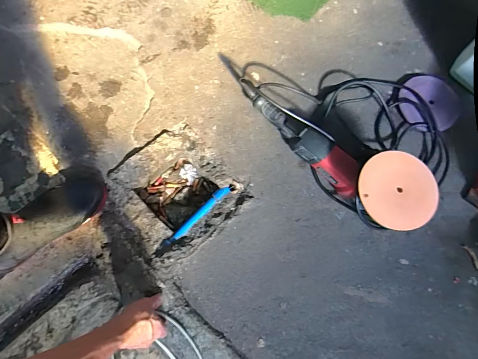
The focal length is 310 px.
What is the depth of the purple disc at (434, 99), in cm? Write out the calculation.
Opposite edges: (398, 104), (460, 104)
Real span ≈ 15.2 cm
Span in pixels = 460 − 398 = 62 px
Distance from the camera = focal length × real span / span in pixels = 310 × 15.2 / 62 = 76.0 cm
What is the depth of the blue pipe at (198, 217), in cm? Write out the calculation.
Opposite edges: (167, 244), (229, 186)
Real span ≈ 19.0 cm
Span in pixels = √((229 − 167)² + (244 − 186)²) = 85 px
Distance from the camera = focal length × real span / span in pixels = 310 × 19.0 / 85 = 69.3 cm
